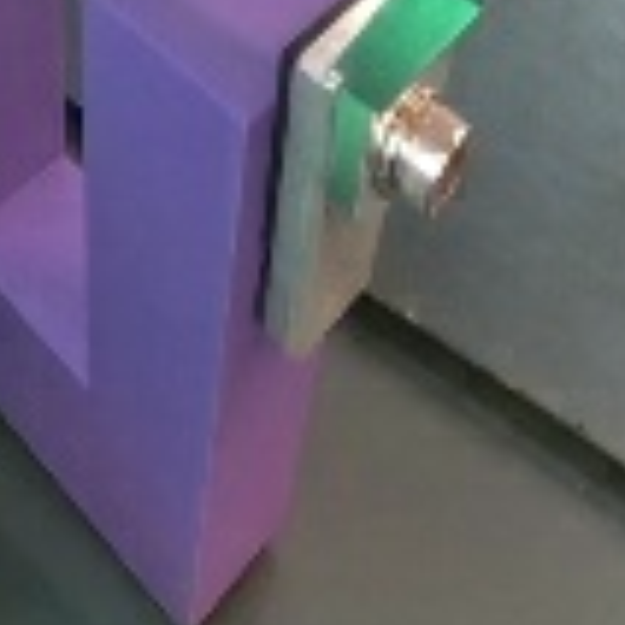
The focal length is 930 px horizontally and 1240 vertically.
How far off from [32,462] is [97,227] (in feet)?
0.222

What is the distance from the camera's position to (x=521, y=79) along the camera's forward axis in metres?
0.231

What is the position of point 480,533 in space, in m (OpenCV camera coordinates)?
(0.037, 0.038, 0.215)

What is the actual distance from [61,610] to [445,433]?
9.7cm

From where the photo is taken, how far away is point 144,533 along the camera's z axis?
0.630 feet

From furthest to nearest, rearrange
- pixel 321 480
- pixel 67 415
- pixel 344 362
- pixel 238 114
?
pixel 344 362
pixel 321 480
pixel 67 415
pixel 238 114

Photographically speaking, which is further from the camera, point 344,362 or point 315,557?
point 344,362

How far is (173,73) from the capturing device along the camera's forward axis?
129mm

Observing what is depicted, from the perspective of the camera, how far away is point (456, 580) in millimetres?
208

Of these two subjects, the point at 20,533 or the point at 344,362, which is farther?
the point at 344,362

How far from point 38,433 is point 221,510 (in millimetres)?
52

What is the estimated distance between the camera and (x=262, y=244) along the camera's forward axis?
5.64 inches

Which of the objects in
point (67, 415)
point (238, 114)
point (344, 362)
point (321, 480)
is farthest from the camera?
point (344, 362)

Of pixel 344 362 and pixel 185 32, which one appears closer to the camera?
pixel 185 32

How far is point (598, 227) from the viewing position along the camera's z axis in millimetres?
224

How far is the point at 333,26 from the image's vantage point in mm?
130

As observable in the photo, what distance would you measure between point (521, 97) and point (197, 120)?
4.77 inches

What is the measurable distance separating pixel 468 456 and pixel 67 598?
98 millimetres

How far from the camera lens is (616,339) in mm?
221

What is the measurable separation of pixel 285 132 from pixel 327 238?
0.014 metres

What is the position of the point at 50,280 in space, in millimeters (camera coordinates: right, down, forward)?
(-58, -5, 198)

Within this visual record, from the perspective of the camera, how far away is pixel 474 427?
0.763ft

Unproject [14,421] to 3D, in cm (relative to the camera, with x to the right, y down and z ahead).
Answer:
(-6.7, 1.8, 20.2)
